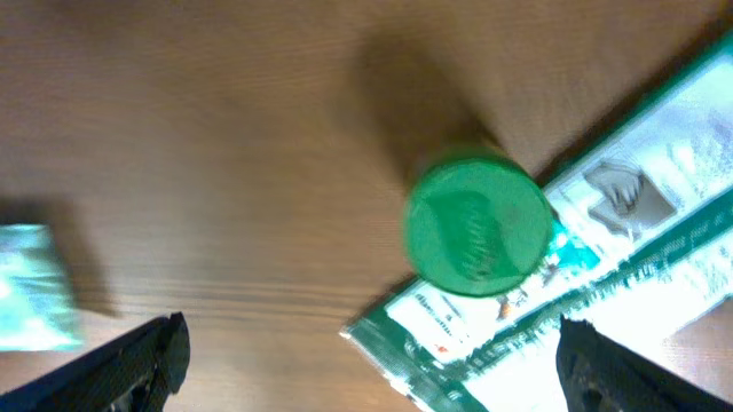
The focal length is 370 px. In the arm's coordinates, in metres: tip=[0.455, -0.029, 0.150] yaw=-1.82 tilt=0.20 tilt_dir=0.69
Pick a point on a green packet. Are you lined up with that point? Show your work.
Green packet: pixel (459, 349)
Where the gripper would land: (403, 186)
Gap right in the picture ≈ 0.047 m
Gap up in the picture ≈ -0.118 m
Picture right, in the arm's axes = (cos(yaw), sin(yaw)) = (cos(-1.82), sin(-1.82)) = (-0.247, -0.969)
Picture up, in the arm's axes = (-sin(yaw), cos(yaw)) = (0.969, -0.247)
Move = gap right · picture right + gap up · picture up = 0.047 · (-0.247, -0.969) + (-0.118) · (0.969, -0.247) = (-0.126, -0.016) m
Goal = tip + move = (0.455, -0.029) + (-0.126, -0.016) = (0.329, -0.045) m
Length of the move = √((-0.126)² + (-0.016)²) = 0.127 m
Lined up (within 0.02 m)? 0.127 ≥ 0.02, so no
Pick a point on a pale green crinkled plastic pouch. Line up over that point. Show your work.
Pale green crinkled plastic pouch: pixel (39, 322)
Where the gripper would land: (403, 186)
Gap right in the picture ≈ -0.299 m
Gap up in the picture ≈ -0.130 m
Picture right, in the arm's axes = (cos(yaw), sin(yaw)) = (cos(-1.82), sin(-1.82)) = (-0.247, -0.969)
Picture up, in the arm's axes = (-sin(yaw), cos(yaw)) = (0.969, -0.247)
Move = gap right · picture right + gap up · picture up = -0.299 · (-0.247, -0.969) + (-0.130) · (0.969, -0.247) = (-0.052, 0.322) m
Goal = tip + move = (0.455, -0.029) + (-0.052, 0.322) = (0.403, 0.293) m
Length of the move = √((-0.052)² + 0.322²) = 0.326 m
Lined up before moving (within 0.02 m)? 0.326 ≥ 0.02, so no
